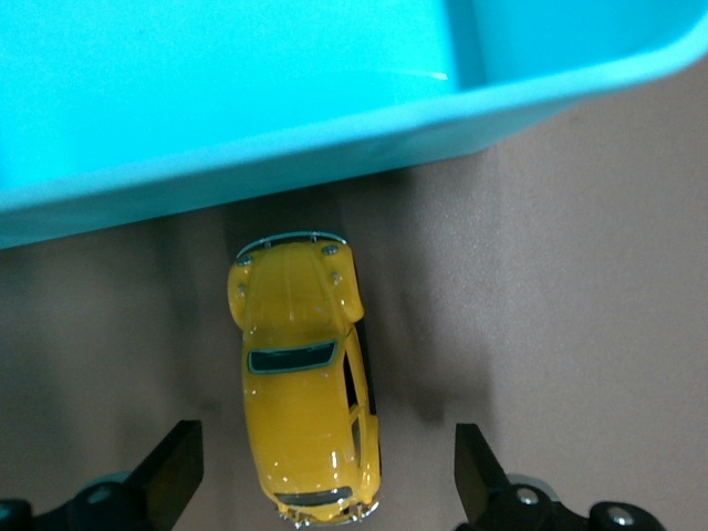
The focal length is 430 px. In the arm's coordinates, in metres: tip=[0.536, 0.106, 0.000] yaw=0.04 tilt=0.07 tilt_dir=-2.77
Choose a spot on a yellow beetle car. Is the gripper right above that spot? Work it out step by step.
Yellow beetle car: pixel (295, 306)
Where the gripper would land: (330, 432)
Offset right in the picture ≈ -0.007 m
Offset up in the picture ≈ 0.052 m
Picture right, in the arm's axes = (cos(yaw), sin(yaw)) = (cos(0.04), sin(0.04)) = (0.999, 0.040)
Picture up, in the arm's axes = (-sin(yaw), cos(yaw)) = (-0.040, 0.999)
Move = offset right × picture right + offset up × picture up = -0.007 × (0.999, 0.040) + 0.052 × (-0.040, 0.999) = (-0.009, 0.052) m
Target = tip + move = (0.536, 0.106) + (-0.009, 0.052) = (0.527, 0.158) m
Distance to move = √((-0.009)² + 0.052²) = 0.053 m
Lined up (within 0.02 m)? 0.053 ≥ 0.02, so no
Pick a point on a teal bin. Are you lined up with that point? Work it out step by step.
Teal bin: pixel (146, 110)
Where the gripper would land: (330, 432)
Offset right in the picture ≈ -0.070 m
Offset up in the picture ≈ 0.125 m
Picture right, in the arm's axes = (cos(yaw), sin(yaw)) = (cos(0.04), sin(0.04)) = (0.999, 0.040)
Picture up, in the arm's axes = (-sin(yaw), cos(yaw)) = (-0.040, 0.999)
Move = offset right × picture right + offset up × picture up = -0.070 × (0.999, 0.040) + 0.125 × (-0.040, 0.999) = (-0.075, 0.122) m
Target = tip + move = (0.536, 0.106) + (-0.075, 0.122) = (0.461, 0.228) m
Distance to move = √((-0.075)² + 0.122²) = 0.143 m
Lined up (within 0.02 m)? 0.143 ≥ 0.02, so no
